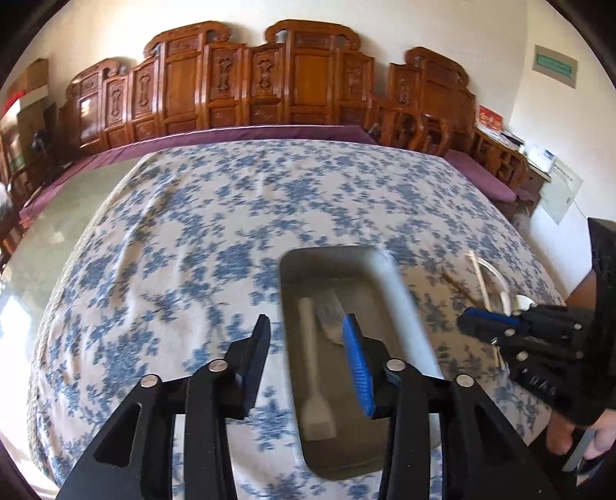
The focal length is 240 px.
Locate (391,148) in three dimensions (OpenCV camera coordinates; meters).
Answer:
(0.267, -0.360, 0.659)

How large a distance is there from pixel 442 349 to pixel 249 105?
1.300 meters

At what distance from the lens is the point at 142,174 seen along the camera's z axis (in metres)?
0.430

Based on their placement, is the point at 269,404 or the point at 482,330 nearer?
the point at 482,330

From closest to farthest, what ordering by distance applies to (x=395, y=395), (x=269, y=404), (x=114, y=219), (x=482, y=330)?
(x=395, y=395) < (x=482, y=330) < (x=269, y=404) < (x=114, y=219)

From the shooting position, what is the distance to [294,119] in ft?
3.618

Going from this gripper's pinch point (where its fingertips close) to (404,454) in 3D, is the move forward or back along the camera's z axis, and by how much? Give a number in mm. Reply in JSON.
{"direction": "back", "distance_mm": 91}

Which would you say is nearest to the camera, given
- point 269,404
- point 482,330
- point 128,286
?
point 482,330

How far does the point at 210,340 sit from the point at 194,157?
1.576 ft

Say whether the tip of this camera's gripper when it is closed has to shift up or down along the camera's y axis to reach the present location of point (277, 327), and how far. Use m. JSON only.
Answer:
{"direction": "down", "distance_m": 0.032}

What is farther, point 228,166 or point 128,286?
point 228,166

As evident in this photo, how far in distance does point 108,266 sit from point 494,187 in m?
1.415

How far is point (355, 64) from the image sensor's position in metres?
0.941

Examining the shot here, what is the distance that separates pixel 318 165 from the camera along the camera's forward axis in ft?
1.643

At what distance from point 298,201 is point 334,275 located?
0.175 metres

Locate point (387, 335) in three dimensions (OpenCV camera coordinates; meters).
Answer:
(0.086, 0.079, 0.236)

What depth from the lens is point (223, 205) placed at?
365 millimetres

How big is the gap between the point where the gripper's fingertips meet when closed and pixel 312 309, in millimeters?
117

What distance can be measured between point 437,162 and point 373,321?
2.199 ft

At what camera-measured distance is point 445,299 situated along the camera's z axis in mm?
276

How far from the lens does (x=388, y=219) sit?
0.381 meters

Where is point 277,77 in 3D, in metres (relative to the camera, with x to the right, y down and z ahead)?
(-0.156, -0.958, 0.954)

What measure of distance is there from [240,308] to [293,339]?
0.221ft

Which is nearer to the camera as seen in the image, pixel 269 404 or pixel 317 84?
pixel 269 404

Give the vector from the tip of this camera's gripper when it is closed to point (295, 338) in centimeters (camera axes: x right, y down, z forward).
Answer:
(-1.2, 4.1, 9.6)

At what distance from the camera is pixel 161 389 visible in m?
0.061

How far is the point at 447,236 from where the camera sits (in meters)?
0.371
